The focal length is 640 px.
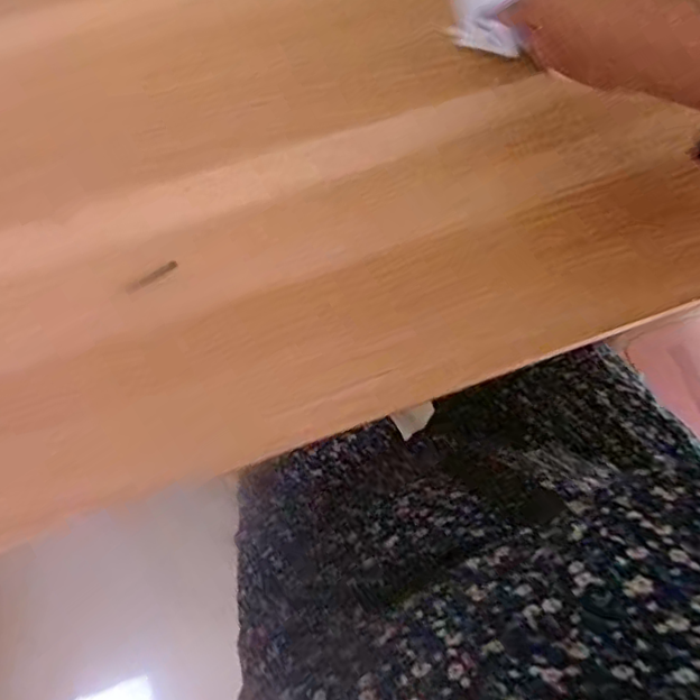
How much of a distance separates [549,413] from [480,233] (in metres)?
0.229

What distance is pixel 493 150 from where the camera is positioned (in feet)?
1.456

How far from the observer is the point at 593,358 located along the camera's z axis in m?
0.671

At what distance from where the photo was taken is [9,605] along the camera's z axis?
1024 millimetres

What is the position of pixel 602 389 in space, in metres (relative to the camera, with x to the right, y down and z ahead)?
(0.224, 0.027, 0.637)

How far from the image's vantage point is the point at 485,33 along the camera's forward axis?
0.435 metres

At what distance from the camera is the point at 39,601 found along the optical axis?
106.3 cm

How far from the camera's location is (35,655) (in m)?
1.040

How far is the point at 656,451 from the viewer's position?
1.930ft

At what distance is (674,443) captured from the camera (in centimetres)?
60.1

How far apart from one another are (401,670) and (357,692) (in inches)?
0.77

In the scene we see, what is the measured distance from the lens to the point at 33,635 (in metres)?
1.047

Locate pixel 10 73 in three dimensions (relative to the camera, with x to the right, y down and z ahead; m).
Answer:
(-0.266, -0.216, 0.436)

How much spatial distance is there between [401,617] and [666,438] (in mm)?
374

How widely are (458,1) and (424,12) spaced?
0.081 feet

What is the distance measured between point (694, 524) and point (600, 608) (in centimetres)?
5.6

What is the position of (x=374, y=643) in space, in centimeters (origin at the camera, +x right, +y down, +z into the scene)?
(0.7, 12.4, 30.8)

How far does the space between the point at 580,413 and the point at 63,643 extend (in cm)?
92.4
